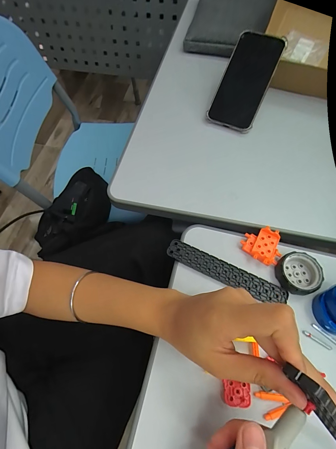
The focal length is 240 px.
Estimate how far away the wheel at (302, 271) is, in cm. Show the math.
Endpoints: (274, 272), (323, 273)
Actual size ≈ 5.8 cm
Size in pixels = √((323 - 274)² + (273 - 272)²) = 49 px
Distance = focal length · actual size / size in pixels = 240 · 5.8 / 49 = 28.4 cm
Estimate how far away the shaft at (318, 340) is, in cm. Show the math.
Endpoints: (302, 330), (331, 349)
Actual size ≈ 3.8 cm
Size in pixels = √((331 - 302)² + (349 - 330)²) = 35 px
Distance = focal length · actual size / size in pixels = 240 · 3.8 / 35 = 26.1 cm
